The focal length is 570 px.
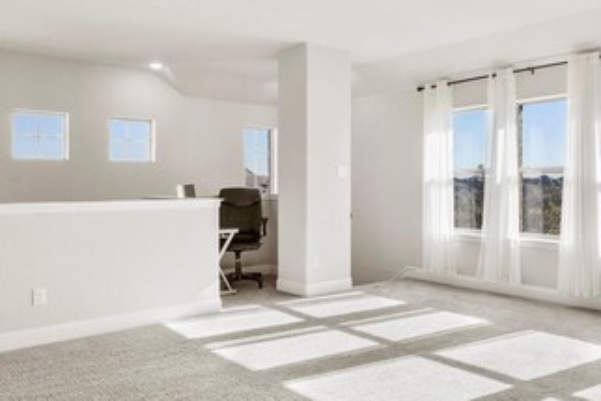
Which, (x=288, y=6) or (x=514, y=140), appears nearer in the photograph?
(x=288, y=6)

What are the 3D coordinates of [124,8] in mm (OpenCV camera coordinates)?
(-1455, -1628, 4963)

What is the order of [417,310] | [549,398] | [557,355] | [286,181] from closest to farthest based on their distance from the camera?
[549,398], [557,355], [417,310], [286,181]

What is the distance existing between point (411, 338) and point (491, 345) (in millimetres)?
608

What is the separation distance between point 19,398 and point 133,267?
1.67 metres

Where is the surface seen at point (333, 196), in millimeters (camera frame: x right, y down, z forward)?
(380, -46, 6130)

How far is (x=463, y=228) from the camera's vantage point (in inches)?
266

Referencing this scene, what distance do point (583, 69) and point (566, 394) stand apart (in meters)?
3.31

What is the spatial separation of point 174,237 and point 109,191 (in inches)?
105

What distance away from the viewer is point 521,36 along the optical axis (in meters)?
5.13

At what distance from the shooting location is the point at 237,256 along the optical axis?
711cm

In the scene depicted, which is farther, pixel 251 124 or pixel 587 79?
pixel 251 124

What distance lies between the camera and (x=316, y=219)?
601 cm

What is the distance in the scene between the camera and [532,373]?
11.2ft

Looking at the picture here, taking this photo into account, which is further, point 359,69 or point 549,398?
point 359,69

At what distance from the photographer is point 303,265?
6015 mm

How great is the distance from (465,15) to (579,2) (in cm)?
94

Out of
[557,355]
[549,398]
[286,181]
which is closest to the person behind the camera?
[549,398]

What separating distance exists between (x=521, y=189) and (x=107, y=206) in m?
4.14

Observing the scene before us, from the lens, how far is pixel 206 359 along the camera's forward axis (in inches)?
157

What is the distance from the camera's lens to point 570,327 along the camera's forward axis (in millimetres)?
4498

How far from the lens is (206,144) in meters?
8.17

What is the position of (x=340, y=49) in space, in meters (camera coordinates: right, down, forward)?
(0.46, -1.64, 6.08)
